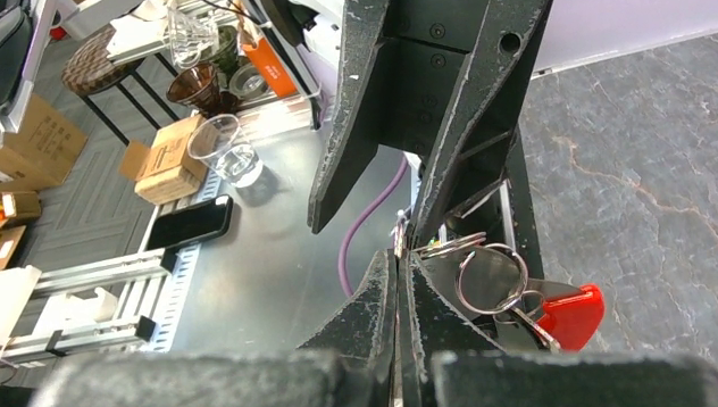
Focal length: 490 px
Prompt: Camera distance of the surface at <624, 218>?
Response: Roughly 20.6 in.

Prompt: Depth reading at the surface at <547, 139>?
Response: The depth is 24.9 in.

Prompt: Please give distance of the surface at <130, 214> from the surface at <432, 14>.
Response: I get 92.8 in.

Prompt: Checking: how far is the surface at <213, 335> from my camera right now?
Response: The surface at <213, 335> sits about 26.1 in away.

